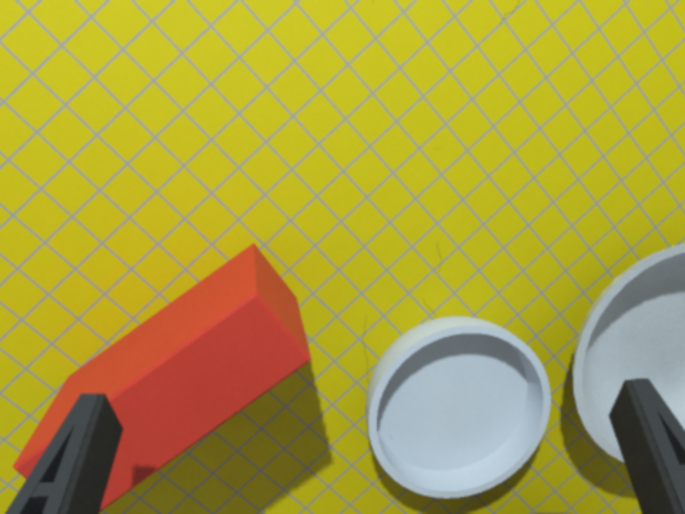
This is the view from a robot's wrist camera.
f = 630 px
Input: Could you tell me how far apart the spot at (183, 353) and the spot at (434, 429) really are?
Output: 105mm.
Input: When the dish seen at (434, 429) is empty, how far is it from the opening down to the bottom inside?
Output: 11mm.
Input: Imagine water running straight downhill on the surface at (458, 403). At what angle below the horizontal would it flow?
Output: 0°.
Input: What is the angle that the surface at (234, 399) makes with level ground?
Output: 0°.
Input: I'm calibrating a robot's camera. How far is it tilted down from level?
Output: 73°.
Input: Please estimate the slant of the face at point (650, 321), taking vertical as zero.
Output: 90°.
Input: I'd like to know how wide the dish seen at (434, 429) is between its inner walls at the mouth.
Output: 57mm.
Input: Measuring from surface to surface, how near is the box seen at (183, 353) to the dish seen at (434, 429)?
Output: 34mm.
